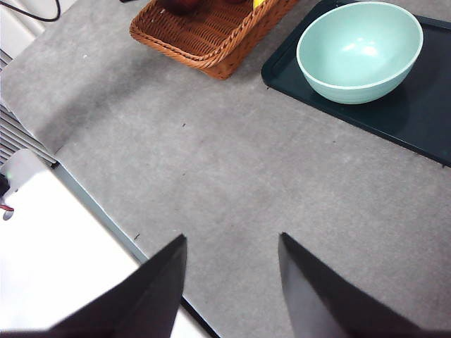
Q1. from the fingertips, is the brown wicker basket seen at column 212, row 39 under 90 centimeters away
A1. yes

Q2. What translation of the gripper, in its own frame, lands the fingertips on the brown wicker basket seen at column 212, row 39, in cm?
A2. 2.8 centimeters left / 8.0 centimeters up / 41.9 centimeters forward

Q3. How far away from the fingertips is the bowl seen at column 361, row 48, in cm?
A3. around 34.1 centimeters

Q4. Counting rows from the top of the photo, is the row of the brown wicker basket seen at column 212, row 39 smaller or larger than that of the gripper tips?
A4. smaller

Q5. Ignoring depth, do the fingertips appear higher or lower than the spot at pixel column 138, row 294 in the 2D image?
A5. higher

